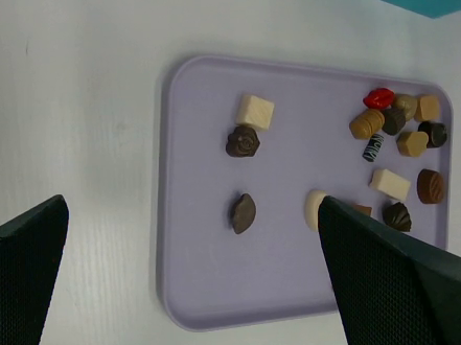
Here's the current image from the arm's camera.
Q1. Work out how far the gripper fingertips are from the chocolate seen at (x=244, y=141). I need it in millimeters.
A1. It's 184 mm.

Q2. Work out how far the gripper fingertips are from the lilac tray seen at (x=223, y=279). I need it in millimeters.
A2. It's 210 mm.

